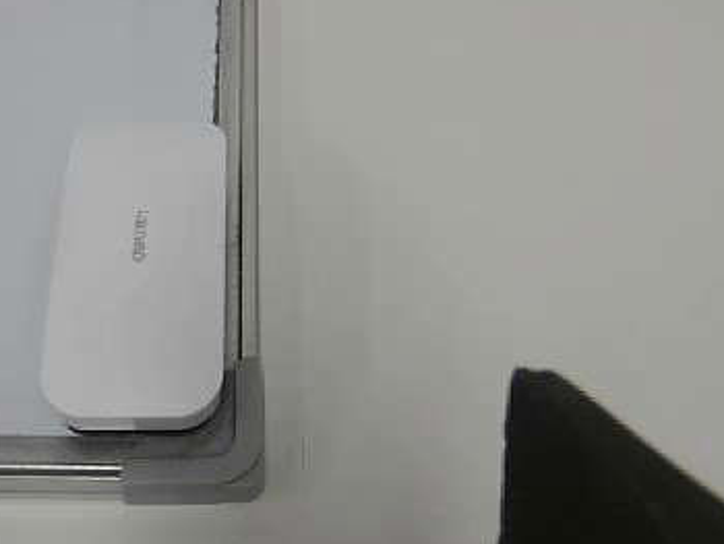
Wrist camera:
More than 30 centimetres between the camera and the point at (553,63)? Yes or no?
Yes
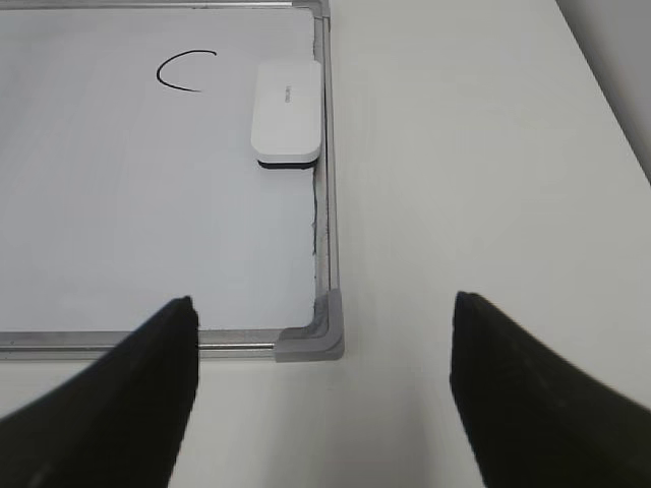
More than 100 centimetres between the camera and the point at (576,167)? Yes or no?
No
